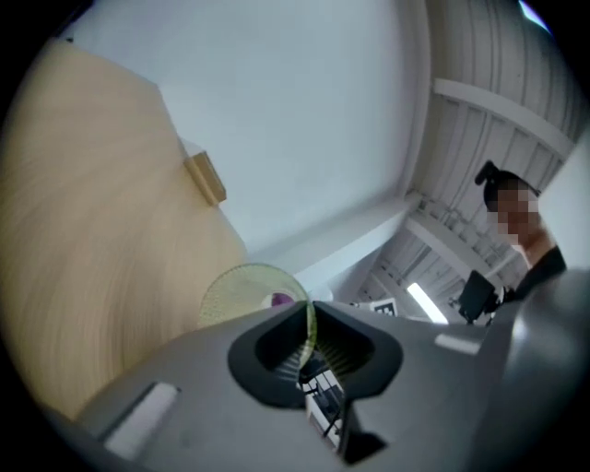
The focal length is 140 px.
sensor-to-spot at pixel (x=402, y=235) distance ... 208.7 cm.
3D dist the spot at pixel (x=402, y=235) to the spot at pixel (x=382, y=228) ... 120.2 cm.
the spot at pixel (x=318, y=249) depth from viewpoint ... 117.3 cm.
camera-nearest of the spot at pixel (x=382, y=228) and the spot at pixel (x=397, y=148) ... The spot at pixel (x=397, y=148).
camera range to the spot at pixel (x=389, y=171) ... 115.7 cm.
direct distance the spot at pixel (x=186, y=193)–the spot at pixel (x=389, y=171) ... 155.0 cm.
